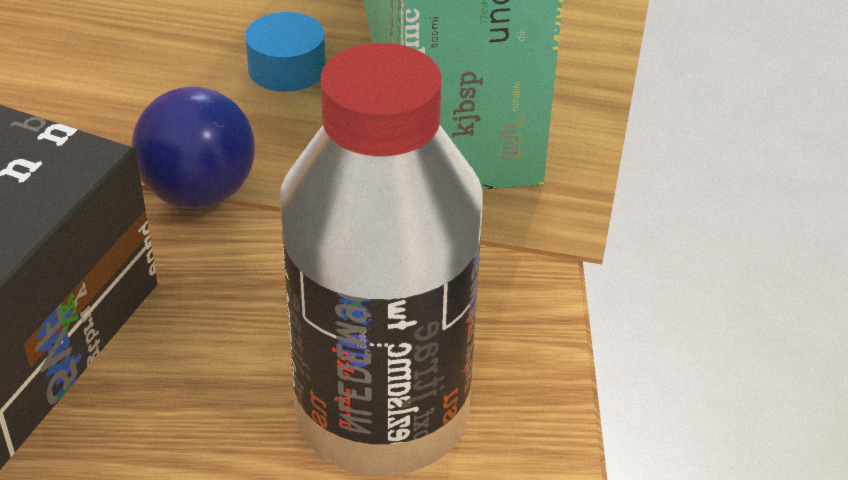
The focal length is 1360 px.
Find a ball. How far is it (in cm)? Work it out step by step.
Location: (193, 147)
Opposite edges: (177, 88), (210, 205)
Size in pixels = √((210 − 177)² + (205 − 88)²) = 122 px
Physical size ≈ 4.2 cm
Depth = focal length × physical size ÷ size in pixels = 1360 × 4.2 ÷ 122 = 46.8 cm
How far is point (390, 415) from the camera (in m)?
0.384
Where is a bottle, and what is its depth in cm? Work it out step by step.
Location: (381, 267)
Opposite edges: (284, 259), (478, 259)
Size in pixels = 478 − 284 = 194 px
Physical size ≈ 5.2 cm
Depth = focal length × physical size ÷ size in pixels = 1360 × 5.2 ÷ 194 = 36.5 cm
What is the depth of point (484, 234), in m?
0.477
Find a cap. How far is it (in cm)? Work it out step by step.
Location: (285, 51)
Opposite edges: (247, 53), (324, 50)
Size in pixels = √((324 − 247)² + (53 − 50)²) = 77 px
Physical size ≈ 3.0 cm
Depth = focal length × physical size ÷ size in pixels = 1360 × 3.0 ÷ 77 = 53.0 cm
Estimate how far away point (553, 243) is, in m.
0.475
